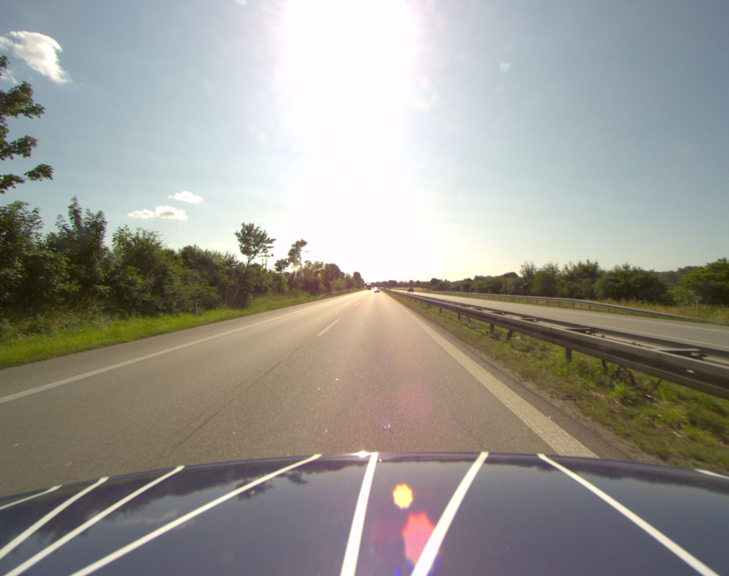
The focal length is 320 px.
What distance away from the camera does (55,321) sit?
1210 cm

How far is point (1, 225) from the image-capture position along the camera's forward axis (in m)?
10.9

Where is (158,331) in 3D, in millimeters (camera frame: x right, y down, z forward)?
(-8591, 1813, 13810)

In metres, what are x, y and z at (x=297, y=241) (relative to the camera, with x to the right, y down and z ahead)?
(-13.33, -9.39, 65.42)

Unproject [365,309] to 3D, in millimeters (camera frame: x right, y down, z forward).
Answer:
(117, 1567, 23745)

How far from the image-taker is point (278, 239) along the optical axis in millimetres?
36136

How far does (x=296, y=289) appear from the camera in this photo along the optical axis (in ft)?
163

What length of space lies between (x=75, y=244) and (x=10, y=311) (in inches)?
181

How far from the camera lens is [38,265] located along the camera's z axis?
12.3m

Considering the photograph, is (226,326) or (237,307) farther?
(237,307)

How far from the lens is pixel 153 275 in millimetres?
20302

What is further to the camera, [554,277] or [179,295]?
[554,277]

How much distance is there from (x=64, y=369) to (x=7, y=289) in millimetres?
5782

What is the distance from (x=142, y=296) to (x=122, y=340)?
20.5 ft

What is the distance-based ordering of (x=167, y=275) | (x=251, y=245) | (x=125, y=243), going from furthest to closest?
(x=251, y=245) > (x=167, y=275) > (x=125, y=243)

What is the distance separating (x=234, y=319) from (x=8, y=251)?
9327 mm

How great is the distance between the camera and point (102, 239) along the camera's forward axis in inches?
608

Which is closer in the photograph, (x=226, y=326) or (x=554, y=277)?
(x=226, y=326)

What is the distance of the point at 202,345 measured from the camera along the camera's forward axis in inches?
406

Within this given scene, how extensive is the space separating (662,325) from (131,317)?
25.4 meters

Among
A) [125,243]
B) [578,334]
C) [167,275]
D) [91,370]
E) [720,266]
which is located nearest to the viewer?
[91,370]

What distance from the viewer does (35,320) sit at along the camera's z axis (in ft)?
39.0

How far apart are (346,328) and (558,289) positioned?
133ft
